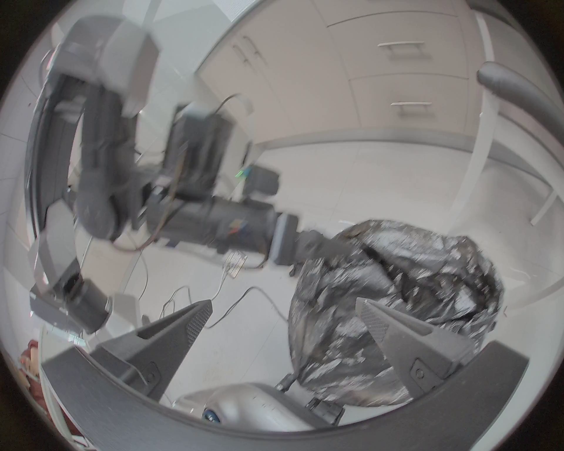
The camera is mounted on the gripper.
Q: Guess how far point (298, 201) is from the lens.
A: 694 millimeters
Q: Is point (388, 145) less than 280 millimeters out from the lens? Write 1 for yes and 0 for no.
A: 0
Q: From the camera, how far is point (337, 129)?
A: 661 millimeters
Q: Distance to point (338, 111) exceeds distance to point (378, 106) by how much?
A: 119 millimeters
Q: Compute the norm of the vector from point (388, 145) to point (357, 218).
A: 441 millimeters
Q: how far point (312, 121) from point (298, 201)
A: 435 millimeters
